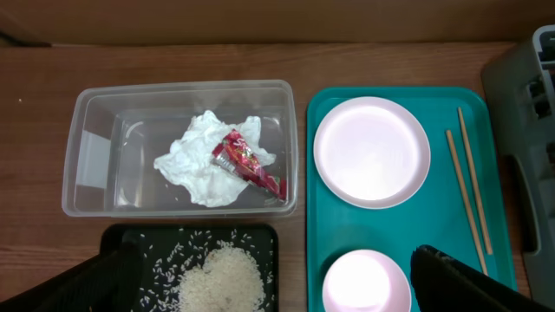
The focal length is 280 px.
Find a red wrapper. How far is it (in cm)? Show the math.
Position in the image: (236, 159)
Opposite edges: (221, 143), (273, 194)
Apparent span = √((273 − 221)² + (194 − 143)²) = 73 px
True span ≈ 11.7 cm
Distance from the camera = focal length × true span ÷ apparent span = 280 × 11.7 ÷ 73 = 44.9 cm
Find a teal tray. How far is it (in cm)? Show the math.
Position in the image: (348, 228)
Opposite edges: (307, 202), (499, 180)
Apparent span = √((499 − 307)² + (202 − 180)²) = 193 px
True span ≈ 31.0 cm
Distance from the camera = focal length × true span ÷ apparent span = 280 × 31.0 ÷ 193 = 45.0 cm
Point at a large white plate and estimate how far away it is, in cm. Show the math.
Position in the image: (370, 141)
Opposite edges: (314, 152), (429, 152)
Apparent span = 429 − 314 = 115 px
True span ≈ 18.7 cm
Distance from the camera = focal length × true span ÷ apparent span = 280 × 18.7 ÷ 115 = 45.5 cm
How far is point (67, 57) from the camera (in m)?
0.544
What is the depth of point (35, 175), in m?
0.492
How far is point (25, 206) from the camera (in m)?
0.480
